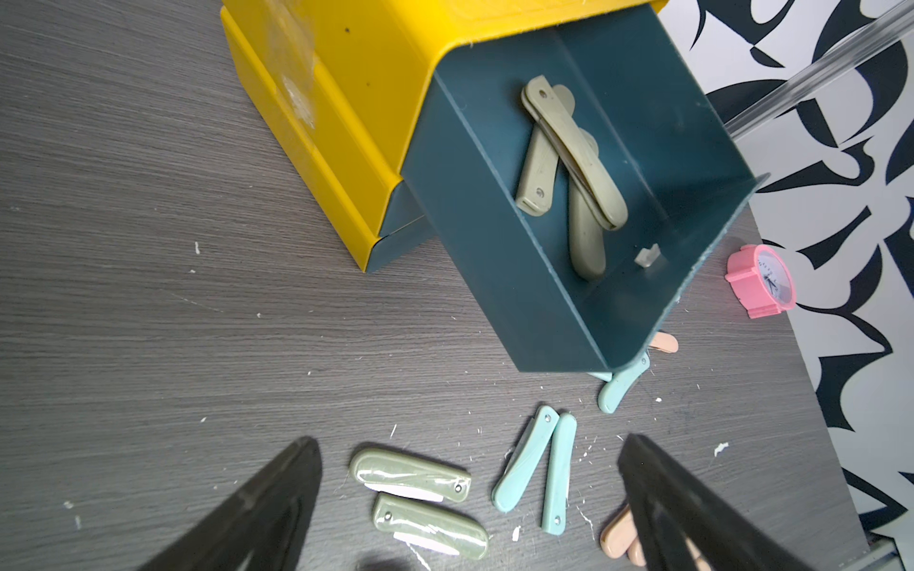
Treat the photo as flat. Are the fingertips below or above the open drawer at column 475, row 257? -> Below
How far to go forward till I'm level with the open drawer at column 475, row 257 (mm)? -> Approximately 67 mm
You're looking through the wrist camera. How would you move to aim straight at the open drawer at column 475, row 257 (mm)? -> Right by 4 mm; up by 30 mm
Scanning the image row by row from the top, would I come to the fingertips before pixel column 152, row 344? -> No
